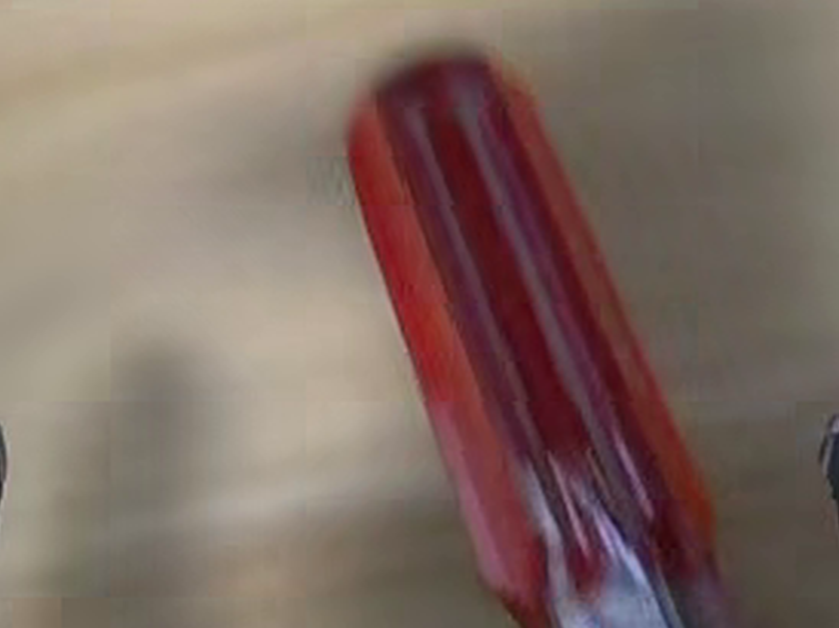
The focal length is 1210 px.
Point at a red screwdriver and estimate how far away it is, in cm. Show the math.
Position in the image: (552, 448)
Edges: (517, 622), (716, 533)
Apparent size = √((716 - 517)² + (622 - 533)²) = 218 px
True size ≈ 2.1 cm
Distance = focal length × true size / apparent size = 1210 × 2.1 / 218 = 11.7 cm
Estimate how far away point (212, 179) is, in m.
0.16
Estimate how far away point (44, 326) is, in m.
0.16
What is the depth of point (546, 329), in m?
0.12
